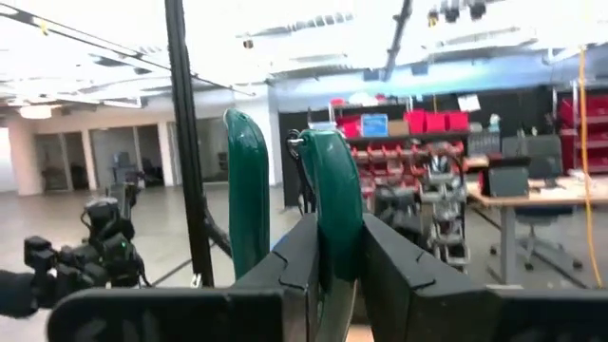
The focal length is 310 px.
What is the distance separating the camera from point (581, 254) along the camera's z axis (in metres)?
2.77

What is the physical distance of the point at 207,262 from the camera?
71.3cm

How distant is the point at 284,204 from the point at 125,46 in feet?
10.68

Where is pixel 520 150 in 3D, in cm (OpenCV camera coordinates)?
(212.2, -21.2, 299.2)

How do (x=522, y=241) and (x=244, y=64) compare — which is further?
(x=244, y=64)

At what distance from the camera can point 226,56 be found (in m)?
4.97

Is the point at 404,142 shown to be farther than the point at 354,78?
No

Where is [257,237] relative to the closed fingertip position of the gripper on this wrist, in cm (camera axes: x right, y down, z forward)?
(-2.6, 0.3, -0.9)

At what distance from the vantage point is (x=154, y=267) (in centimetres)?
316.4

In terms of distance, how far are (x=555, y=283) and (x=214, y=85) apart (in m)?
5.41

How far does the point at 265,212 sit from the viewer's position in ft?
0.33

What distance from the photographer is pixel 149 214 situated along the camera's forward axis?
506.0 cm

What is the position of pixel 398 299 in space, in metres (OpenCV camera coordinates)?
(0.019, 0.027, 0.063)

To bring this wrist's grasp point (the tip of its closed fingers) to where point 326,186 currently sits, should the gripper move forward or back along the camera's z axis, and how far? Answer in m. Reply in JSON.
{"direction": "back", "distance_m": 0.021}

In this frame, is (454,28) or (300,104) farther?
(300,104)

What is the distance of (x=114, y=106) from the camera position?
526.5 cm

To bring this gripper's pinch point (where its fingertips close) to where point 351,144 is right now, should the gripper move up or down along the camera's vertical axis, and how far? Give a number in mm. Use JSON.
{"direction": "up", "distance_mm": 222}

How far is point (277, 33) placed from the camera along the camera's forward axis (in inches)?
170.11

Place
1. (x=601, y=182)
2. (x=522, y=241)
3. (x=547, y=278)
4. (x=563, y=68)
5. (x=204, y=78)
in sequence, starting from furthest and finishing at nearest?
(x=204, y=78) > (x=563, y=68) > (x=522, y=241) > (x=547, y=278) > (x=601, y=182)

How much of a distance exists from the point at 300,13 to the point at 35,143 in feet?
15.67

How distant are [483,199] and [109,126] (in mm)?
5698

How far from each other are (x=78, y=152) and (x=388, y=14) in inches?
209.35

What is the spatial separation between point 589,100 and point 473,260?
9.413ft

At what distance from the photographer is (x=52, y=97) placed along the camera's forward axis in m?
4.87

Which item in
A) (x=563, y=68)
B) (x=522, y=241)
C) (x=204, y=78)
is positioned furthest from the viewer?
(x=204, y=78)

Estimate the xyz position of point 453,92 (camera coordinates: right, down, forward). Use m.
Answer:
(2.262, -1.215, 4.643)

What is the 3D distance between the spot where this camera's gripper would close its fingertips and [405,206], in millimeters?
433
